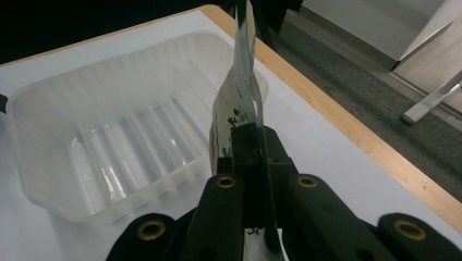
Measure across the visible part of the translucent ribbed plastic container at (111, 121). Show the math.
Real span ≈ 16.2 cm
Edges: (109, 60), (153, 199)
Apparent span = √((153 - 109)² + (199 - 60)²) = 146 px
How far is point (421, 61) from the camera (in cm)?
154.8
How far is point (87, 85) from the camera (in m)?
0.265
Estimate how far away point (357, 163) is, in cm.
31.2
